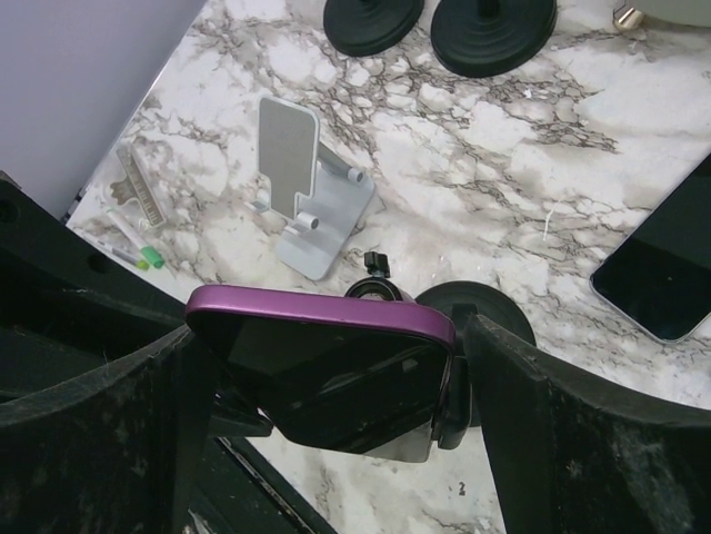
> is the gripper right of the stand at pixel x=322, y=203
Yes.
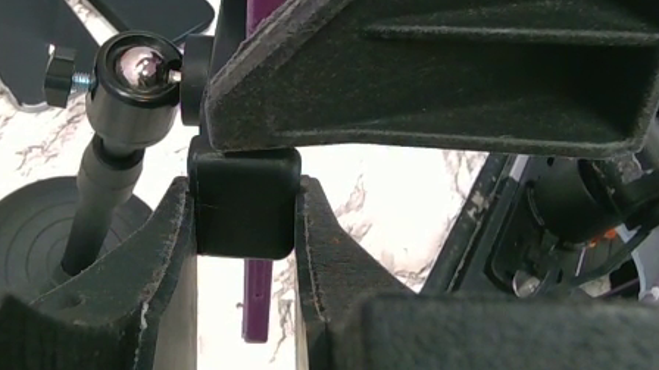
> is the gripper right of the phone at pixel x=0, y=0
Yes.
